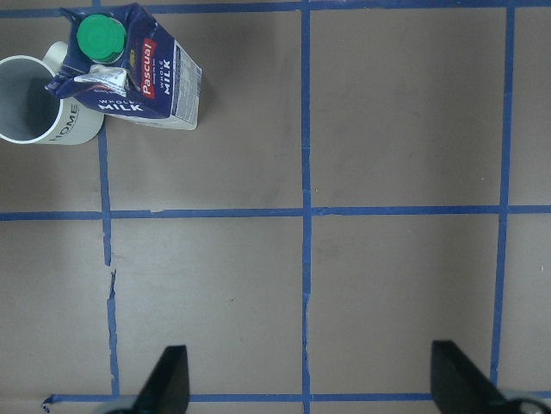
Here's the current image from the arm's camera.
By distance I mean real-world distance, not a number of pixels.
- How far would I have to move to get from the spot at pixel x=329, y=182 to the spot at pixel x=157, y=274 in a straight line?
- 23.9 centimeters
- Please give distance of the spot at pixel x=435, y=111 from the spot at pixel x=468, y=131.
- 4.7 centimeters
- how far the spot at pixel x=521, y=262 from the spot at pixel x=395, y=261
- 15.4 centimeters
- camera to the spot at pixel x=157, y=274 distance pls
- 49.5 centimeters
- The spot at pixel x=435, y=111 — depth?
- 47.0 centimeters
